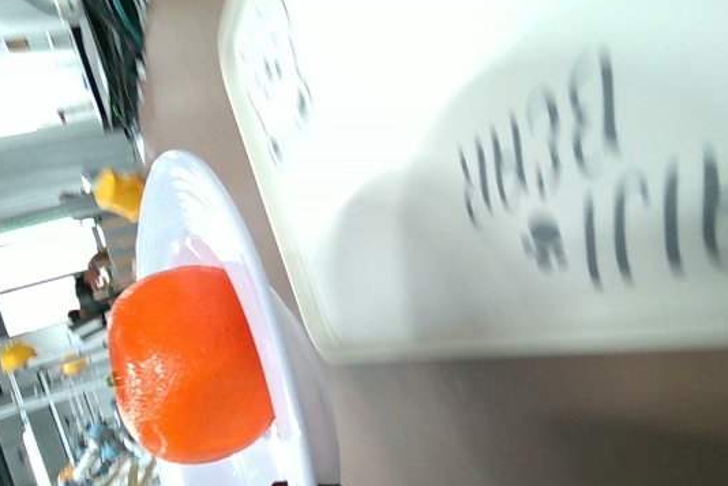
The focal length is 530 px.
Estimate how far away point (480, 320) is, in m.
0.242
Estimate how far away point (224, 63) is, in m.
0.444
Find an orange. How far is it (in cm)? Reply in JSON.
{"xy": [192, 393], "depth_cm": 16.3}
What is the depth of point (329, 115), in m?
0.311
